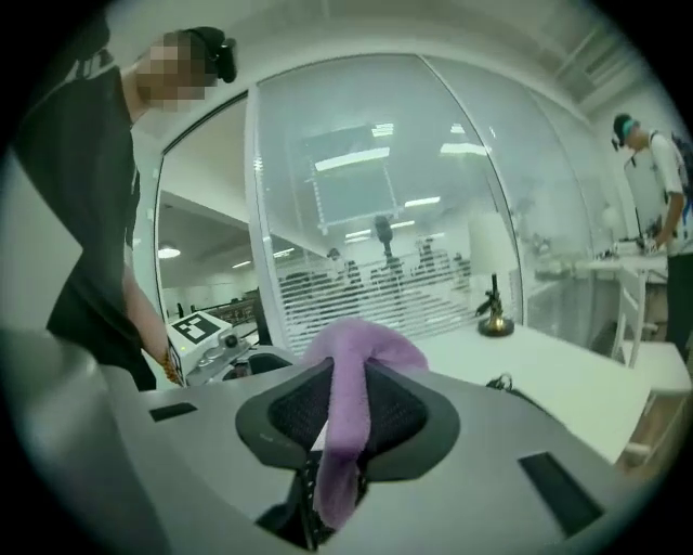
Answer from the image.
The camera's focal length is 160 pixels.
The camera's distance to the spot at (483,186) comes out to 54.0 centimeters.
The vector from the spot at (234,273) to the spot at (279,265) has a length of 247.9 centimeters.
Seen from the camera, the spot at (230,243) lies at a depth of 239.8 centimeters.
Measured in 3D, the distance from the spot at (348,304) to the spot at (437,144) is 78.7 centimeters.
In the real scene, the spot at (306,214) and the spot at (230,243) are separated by 260.2 centimeters, point to point.
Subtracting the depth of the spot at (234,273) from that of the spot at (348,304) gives -184.1 centimeters.
